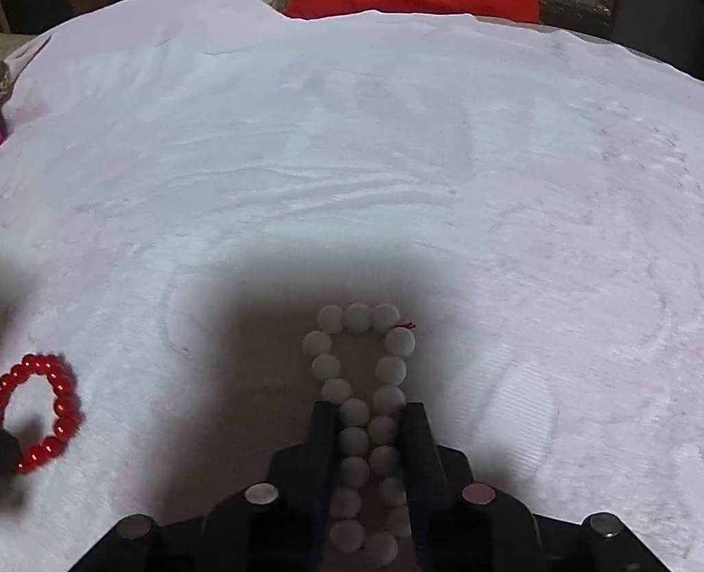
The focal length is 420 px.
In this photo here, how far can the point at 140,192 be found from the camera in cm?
22.2

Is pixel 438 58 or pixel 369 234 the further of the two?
pixel 438 58

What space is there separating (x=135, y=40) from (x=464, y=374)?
550 mm

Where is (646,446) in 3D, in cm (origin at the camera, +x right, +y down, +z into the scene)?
(10.1, 5.4, 11.0)

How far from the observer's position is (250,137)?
243 mm

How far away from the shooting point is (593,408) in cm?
12.1

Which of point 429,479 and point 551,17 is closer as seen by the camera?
point 429,479

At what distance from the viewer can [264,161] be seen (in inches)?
8.67

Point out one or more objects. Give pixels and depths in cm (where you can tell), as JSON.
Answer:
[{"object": "white bead bracelet", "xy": [364, 425]}, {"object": "pale pink cloth", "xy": [494, 206], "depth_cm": 18.0}]

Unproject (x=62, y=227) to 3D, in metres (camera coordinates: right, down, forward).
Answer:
(-0.182, -0.039, 0.217)

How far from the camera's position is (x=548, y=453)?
115 mm

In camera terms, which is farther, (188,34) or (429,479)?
(188,34)

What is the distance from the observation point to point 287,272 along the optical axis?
0.544 feet

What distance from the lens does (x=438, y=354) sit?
0.455 feet

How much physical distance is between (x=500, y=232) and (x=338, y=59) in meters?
0.237

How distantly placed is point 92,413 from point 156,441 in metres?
0.035

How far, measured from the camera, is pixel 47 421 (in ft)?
0.444

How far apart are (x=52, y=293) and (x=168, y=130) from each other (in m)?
0.150
